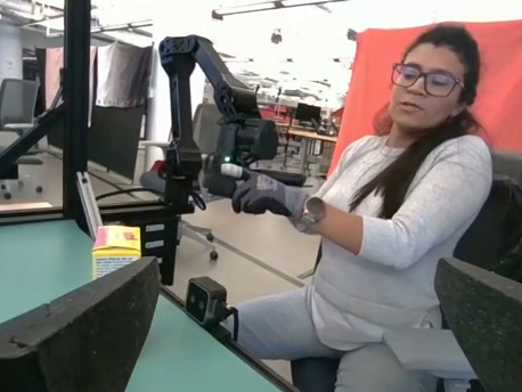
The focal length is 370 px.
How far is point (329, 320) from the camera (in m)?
0.714
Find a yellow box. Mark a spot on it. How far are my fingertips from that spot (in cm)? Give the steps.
Where the fingertips would meet: at (300, 273), depth ~ 11.0 cm
Yellow box: at (117, 244), depth ~ 35.4 cm
Ahead = object depth - fingertip depth = 35.4 - 11.0 = 24.4 cm
Right of the fingertips ~ -15.3 cm
Down from the fingertips ~ 1.5 cm
Straight-line distance = sqrt(ahead**2 + right**2 + down**2) = sqrt(24.4**2 + (-15.3)**2 + 1.5**2) = 28.8 cm
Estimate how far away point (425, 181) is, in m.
0.640
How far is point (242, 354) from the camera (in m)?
0.416
